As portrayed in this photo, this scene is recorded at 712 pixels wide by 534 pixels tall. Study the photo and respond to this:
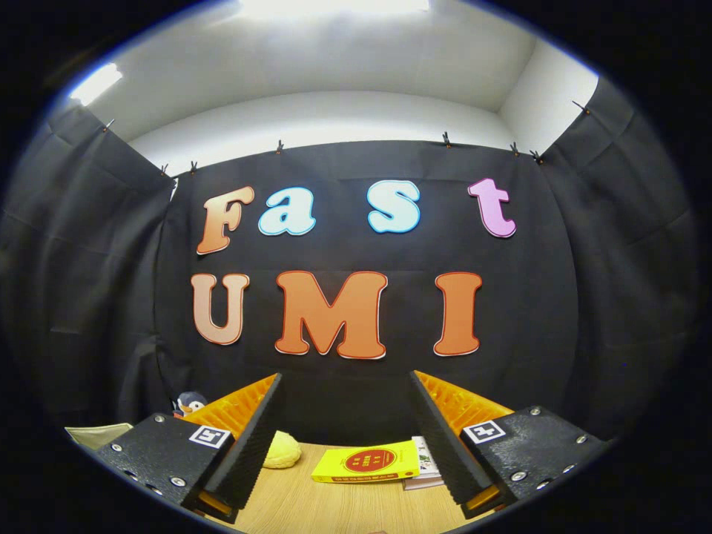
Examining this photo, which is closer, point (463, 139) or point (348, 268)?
point (348, 268)

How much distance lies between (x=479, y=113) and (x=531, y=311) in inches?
61.32

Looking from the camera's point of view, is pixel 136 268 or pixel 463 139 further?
pixel 463 139

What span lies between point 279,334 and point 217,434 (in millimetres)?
768

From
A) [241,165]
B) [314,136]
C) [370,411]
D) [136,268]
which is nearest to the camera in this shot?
[370,411]

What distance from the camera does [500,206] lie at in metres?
0.791

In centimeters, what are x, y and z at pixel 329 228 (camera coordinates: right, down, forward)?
(-9.4, -15.9, 86.4)

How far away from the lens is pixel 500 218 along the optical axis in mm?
777

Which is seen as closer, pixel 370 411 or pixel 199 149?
pixel 370 411

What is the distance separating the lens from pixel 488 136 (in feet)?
3.773

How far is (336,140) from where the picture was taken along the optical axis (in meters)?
1.196

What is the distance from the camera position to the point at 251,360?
2.498 feet

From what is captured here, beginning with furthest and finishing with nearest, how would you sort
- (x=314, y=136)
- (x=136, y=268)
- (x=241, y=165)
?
(x=314, y=136), (x=241, y=165), (x=136, y=268)

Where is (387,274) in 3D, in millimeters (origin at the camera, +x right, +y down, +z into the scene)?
(102, 26, 785)

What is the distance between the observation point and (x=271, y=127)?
4.245 feet

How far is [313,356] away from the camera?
0.736 metres

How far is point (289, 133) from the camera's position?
4.114 feet

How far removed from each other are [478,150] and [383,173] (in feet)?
1.553

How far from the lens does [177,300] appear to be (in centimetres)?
89.3

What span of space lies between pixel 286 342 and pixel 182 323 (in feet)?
1.816

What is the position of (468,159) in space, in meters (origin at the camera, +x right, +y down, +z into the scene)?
(0.484, -0.534, 0.872)

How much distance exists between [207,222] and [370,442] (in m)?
1.250

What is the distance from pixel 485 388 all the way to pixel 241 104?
8.505ft
